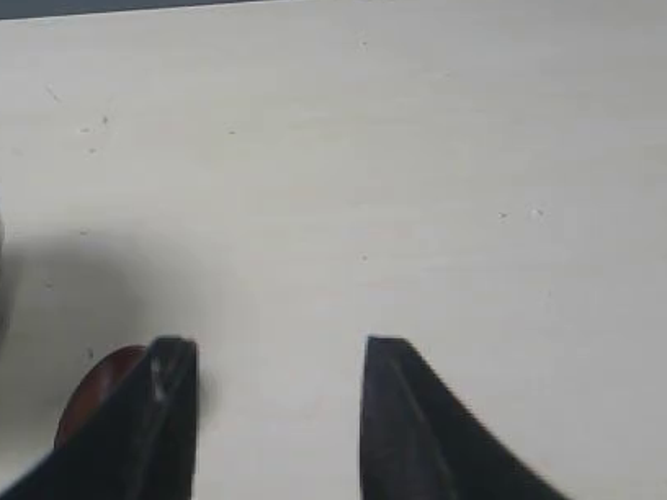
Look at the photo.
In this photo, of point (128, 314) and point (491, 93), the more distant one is point (491, 93).
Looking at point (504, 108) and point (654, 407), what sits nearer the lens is point (654, 407).
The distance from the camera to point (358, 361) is 35.3 cm.
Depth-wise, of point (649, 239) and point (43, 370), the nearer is point (43, 370).
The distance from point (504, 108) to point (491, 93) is 2.0 cm.
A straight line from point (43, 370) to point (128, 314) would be 4.5 cm long.
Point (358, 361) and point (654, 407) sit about 11.8 cm from each other.
